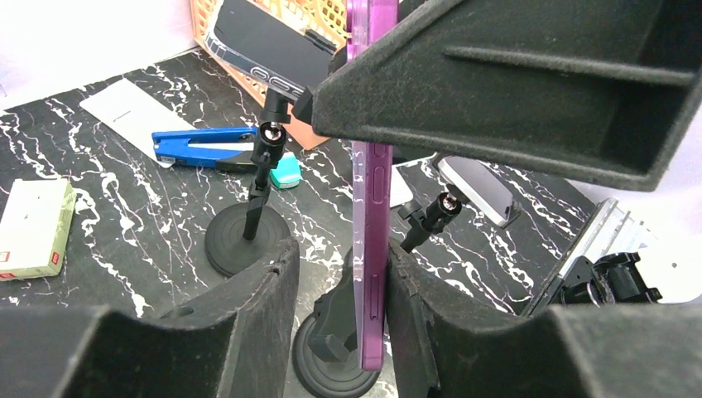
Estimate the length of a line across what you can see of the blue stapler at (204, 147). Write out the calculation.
Real span ≈ 5.6 cm
Opposite edges: (204, 128), (204, 167)
Apparent span = 167 − 128 = 39 px
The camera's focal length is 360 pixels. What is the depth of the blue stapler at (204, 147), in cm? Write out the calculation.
Depth = focal length × real span ÷ apparent span = 360 × 5.6 ÷ 39 = 51.7 cm
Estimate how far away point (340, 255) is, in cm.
51.0
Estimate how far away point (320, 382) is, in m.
0.418
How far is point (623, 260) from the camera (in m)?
0.455
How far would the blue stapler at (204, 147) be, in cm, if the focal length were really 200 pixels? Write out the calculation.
Depth = focal length × real span ÷ apparent span = 200 × 5.6 ÷ 39 = 28.7 cm
